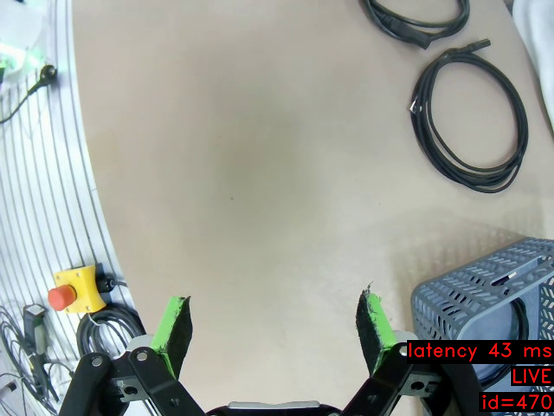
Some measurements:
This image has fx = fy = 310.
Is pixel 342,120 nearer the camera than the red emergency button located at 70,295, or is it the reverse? pixel 342,120
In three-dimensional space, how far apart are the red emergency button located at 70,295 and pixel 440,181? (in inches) 21.3
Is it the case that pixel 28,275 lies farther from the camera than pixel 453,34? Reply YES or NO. YES
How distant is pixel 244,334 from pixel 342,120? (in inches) 10.0
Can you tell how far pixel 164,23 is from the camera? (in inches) 12.1
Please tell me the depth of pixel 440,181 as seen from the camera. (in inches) 12.2
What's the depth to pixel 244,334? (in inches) 13.0
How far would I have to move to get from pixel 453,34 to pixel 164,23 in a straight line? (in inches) 13.7
